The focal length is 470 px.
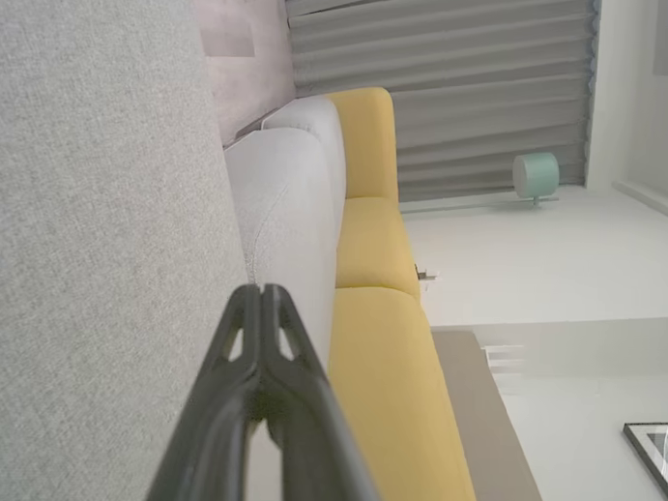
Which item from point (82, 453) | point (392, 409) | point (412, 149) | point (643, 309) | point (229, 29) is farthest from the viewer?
point (412, 149)

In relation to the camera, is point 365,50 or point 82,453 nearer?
point 82,453

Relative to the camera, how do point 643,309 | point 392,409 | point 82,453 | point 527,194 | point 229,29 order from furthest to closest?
point 527,194, point 643,309, point 229,29, point 392,409, point 82,453

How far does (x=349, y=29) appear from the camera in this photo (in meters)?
3.401

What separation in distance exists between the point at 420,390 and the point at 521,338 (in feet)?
3.254

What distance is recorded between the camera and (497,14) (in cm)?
336.0

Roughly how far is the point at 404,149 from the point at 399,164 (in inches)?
4.72

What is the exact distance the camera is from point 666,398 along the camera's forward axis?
195.4 cm

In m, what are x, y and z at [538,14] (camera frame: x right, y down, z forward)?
(1.336, -1.558, 3.355)

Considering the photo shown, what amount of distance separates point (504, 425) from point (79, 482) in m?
1.557

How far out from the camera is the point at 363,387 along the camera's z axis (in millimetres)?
1236

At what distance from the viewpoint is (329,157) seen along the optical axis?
1734mm

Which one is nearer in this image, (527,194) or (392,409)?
(392,409)

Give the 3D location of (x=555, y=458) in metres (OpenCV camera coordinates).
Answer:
(0.754, 0.717, 1.710)

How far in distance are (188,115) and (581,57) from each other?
12.437 feet

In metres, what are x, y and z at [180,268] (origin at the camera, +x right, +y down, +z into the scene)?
(-0.088, 0.010, 0.263)

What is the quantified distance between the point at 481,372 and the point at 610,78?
264.4 centimetres

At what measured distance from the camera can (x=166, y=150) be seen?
10.37 inches

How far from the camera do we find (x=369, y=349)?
4.607 ft

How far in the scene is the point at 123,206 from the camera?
206mm

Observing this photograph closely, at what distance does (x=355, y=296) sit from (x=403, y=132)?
7.354 feet

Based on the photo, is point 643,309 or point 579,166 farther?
point 579,166

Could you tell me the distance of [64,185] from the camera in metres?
0.168
